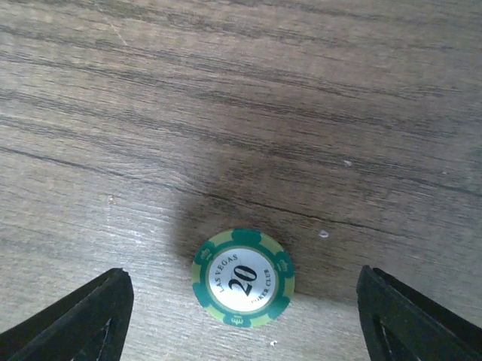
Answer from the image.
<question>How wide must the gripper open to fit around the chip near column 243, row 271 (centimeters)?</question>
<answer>3.9cm</answer>
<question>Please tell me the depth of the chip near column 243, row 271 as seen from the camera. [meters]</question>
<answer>0.112m</answer>
